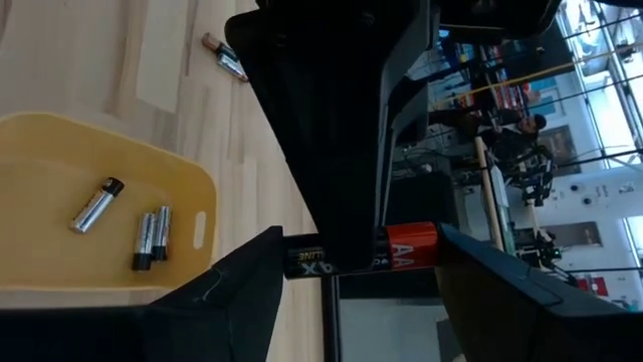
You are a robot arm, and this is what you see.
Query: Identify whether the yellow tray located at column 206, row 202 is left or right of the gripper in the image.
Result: Left!
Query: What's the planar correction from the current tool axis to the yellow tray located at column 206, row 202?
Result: Left by 4.6 inches, then down by 2.5 inches
